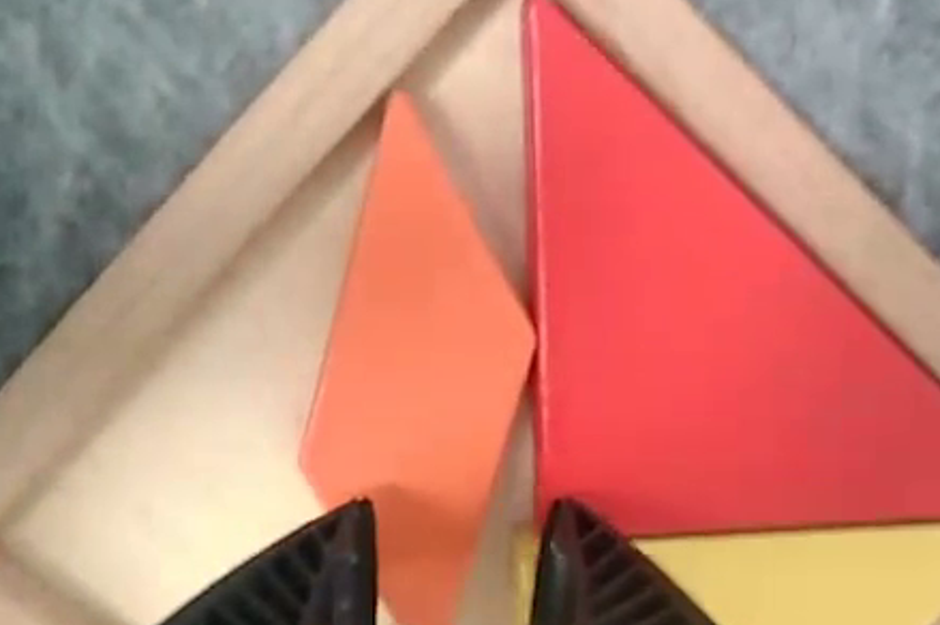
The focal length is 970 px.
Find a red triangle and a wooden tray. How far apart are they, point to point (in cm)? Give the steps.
Red triangle: at (722, 392), depth ≈ 12.6 cm
Wooden tray: at (127, 467), depth ≈ 12.7 cm
Offset in the image plane ≈ 7.8 cm
Depth offset = 12.7 - 12.6 = 0.1 cm
Distance = √(offset in the image plane² + depth offset²) = √(7.8² + 0.1²) = 7.8 cm
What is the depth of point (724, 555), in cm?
12.9
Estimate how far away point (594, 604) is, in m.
0.104
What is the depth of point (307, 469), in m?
0.128
